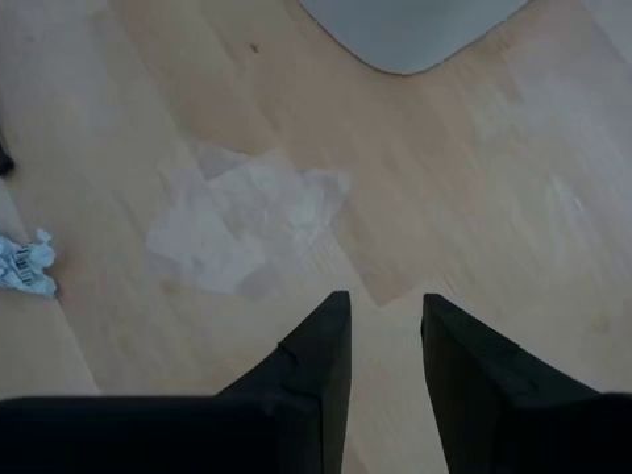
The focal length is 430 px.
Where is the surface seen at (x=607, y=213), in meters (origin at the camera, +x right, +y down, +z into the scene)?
(0.171, -0.014, 0.238)

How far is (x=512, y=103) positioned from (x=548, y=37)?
0.201ft

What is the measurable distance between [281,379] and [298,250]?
16.5cm

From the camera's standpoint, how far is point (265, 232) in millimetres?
231

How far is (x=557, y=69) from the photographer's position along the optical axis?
10.45 inches

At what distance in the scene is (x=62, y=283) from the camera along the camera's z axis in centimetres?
22.2

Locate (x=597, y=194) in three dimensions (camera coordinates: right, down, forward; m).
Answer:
(0.167, -0.025, 0.241)

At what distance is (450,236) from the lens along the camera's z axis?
23.2 cm

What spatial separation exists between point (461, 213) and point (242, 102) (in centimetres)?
14.3

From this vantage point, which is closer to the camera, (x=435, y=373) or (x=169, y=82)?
(x=435, y=373)

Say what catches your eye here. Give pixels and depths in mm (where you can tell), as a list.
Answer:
- crumpled wrapper (3,257): 211 mm
- flat clear wrapper (246,216)

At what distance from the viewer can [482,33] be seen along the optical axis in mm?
273

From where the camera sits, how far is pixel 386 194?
9.39 inches

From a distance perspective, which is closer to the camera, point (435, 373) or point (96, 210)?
point (435, 373)

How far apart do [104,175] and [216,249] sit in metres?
0.075

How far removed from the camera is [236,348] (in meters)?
0.214

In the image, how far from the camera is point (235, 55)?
0.865ft
